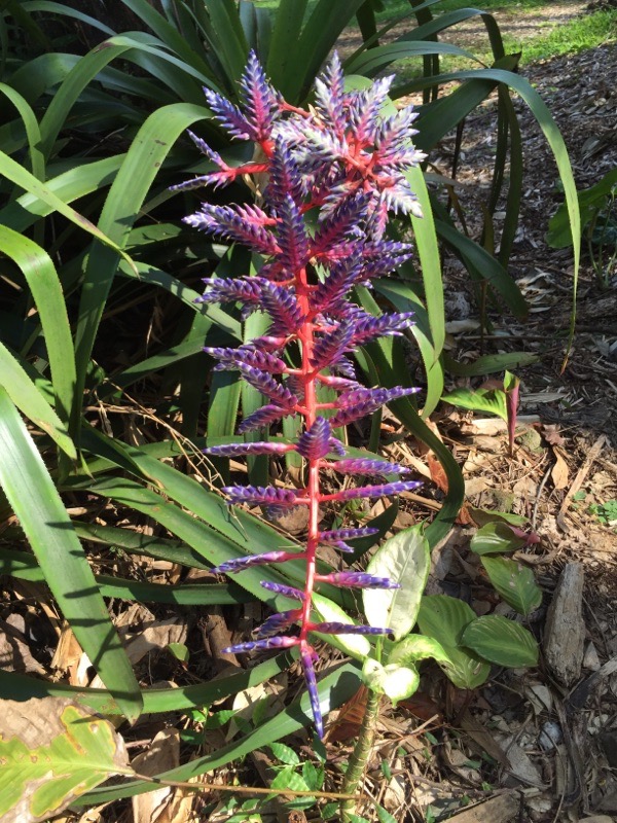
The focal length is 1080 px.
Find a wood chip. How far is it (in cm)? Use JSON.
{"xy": [566, 627], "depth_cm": 111.2}
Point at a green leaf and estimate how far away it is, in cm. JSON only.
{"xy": [251, 741], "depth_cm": 95.2}
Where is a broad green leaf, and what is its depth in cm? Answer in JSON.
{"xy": [121, 223], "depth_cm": 100.0}
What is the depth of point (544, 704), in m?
1.078
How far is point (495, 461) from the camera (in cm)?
134.1
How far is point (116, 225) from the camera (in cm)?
100.1
